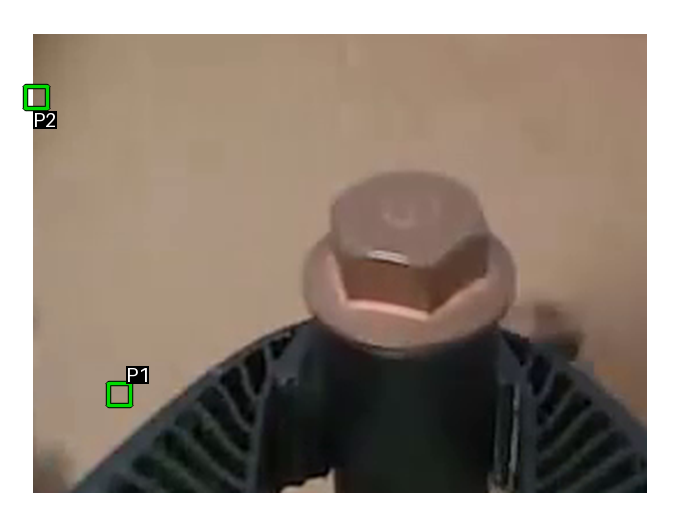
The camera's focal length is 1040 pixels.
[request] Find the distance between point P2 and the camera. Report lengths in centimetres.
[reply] Approx. 25.1 centimetres
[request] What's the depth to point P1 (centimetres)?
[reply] Approx. 22.0 centimetres
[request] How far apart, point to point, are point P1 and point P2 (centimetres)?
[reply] Approx. 7.7 centimetres
